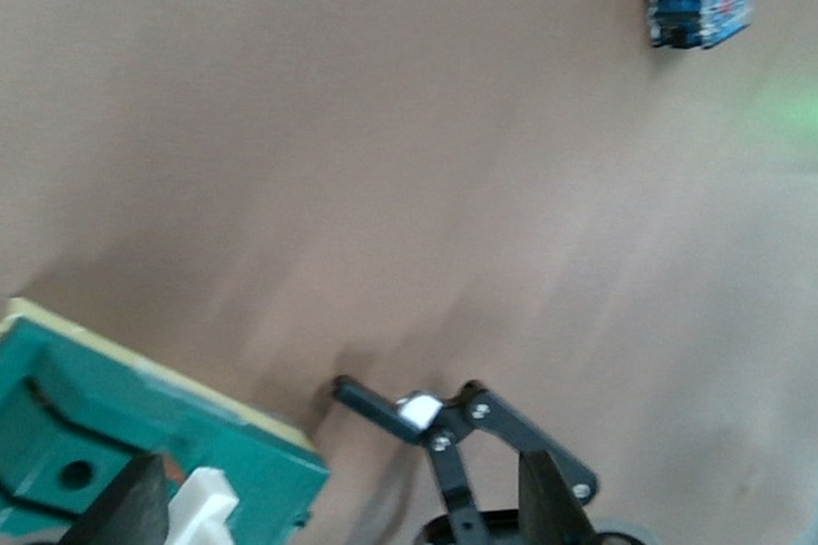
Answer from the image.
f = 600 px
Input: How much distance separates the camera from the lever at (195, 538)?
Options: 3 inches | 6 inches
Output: 6 inches
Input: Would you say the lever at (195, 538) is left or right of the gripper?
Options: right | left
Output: left
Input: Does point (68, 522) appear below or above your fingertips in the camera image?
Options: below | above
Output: below
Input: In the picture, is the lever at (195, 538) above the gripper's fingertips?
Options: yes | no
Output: no
